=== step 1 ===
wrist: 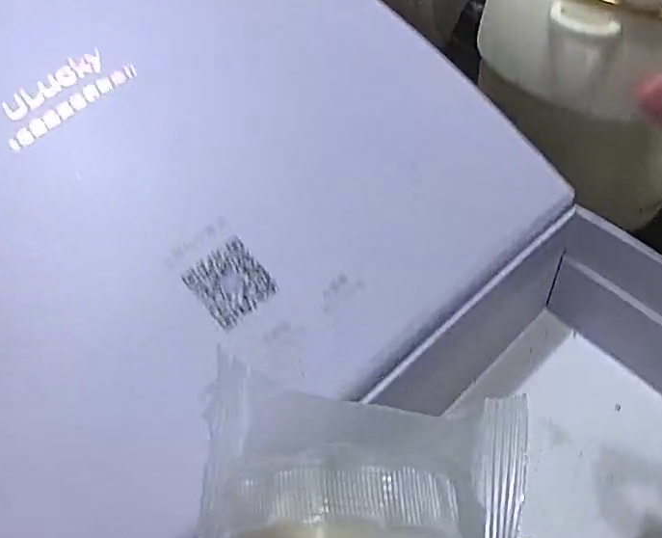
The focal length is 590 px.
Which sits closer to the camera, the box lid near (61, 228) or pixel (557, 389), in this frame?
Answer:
box lid near (61, 228)
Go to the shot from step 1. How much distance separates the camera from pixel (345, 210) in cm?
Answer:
16.9
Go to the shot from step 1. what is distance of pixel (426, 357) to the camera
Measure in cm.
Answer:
16.3
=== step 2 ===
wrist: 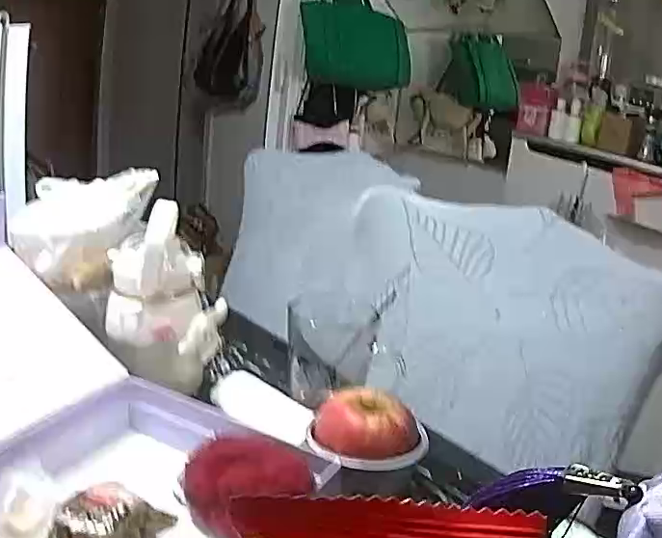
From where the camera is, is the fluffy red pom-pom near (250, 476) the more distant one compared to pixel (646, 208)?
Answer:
no
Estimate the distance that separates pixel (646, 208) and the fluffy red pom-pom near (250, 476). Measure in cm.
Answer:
146.0
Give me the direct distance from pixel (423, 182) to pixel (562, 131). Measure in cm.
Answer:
90.1
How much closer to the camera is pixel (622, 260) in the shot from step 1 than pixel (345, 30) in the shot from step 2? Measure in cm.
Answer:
187.8
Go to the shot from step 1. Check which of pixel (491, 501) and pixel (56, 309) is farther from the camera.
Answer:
pixel (56, 309)
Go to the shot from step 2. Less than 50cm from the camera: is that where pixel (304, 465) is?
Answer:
yes
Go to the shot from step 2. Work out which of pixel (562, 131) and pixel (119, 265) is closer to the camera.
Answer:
pixel (119, 265)
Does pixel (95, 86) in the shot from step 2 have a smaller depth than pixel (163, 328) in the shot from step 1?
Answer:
no
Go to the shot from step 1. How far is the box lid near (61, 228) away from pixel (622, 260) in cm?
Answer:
17.7
